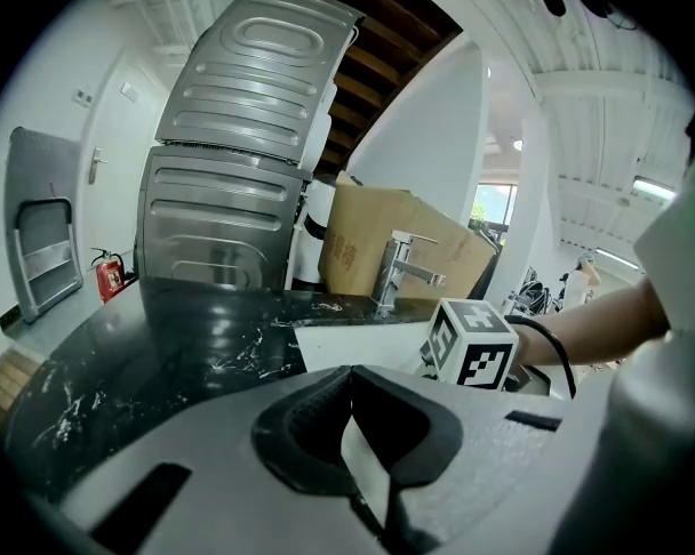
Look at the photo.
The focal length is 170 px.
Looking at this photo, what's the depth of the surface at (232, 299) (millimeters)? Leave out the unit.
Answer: 244
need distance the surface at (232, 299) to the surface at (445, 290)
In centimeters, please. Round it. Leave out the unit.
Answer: 64
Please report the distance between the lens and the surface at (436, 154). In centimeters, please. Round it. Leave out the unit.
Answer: 94
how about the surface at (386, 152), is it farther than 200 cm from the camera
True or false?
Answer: false
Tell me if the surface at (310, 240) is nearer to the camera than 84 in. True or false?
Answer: true
